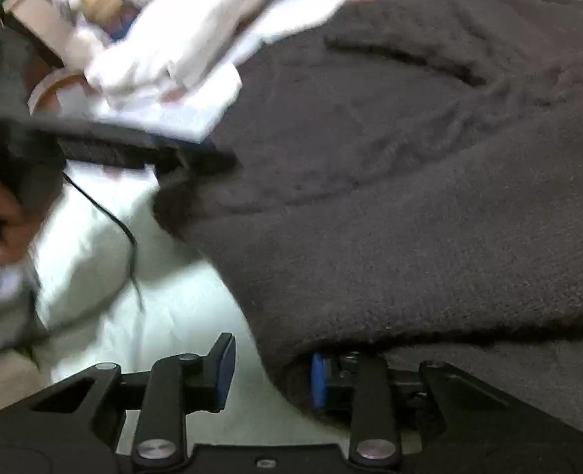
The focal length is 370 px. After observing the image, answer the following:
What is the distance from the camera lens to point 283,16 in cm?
43.5

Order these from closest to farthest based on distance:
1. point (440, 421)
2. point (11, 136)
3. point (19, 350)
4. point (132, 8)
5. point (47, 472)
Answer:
point (47, 472) → point (440, 421) → point (11, 136) → point (19, 350) → point (132, 8)

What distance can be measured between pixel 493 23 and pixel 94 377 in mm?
288

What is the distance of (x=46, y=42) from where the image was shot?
0.744 metres

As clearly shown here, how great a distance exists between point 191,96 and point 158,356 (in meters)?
0.325

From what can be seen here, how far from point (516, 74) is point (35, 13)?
1.076 m

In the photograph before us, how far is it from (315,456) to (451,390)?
39mm

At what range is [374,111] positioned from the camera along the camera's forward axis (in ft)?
0.727

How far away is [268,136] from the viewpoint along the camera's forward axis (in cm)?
25.7

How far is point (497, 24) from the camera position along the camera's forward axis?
197 mm

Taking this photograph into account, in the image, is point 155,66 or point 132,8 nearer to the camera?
point 155,66

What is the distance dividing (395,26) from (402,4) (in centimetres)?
3.4

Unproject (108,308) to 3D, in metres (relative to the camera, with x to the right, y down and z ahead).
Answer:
(-0.152, 0.058, 0.283)

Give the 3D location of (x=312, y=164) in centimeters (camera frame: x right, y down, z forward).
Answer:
(1.2, -4.1, 21.0)

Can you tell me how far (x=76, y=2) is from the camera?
65.3cm

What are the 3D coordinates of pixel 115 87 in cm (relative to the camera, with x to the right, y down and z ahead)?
(-26.5, -23.5, 50.0)

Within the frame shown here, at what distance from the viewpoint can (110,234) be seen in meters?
0.343

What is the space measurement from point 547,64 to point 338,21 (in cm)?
18.6

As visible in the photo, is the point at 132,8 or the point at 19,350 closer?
the point at 19,350

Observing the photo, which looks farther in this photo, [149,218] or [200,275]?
[149,218]

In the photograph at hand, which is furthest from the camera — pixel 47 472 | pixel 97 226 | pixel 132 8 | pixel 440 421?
pixel 132 8

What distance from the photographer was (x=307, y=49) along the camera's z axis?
0.991 feet

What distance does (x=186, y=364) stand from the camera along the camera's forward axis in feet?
0.300
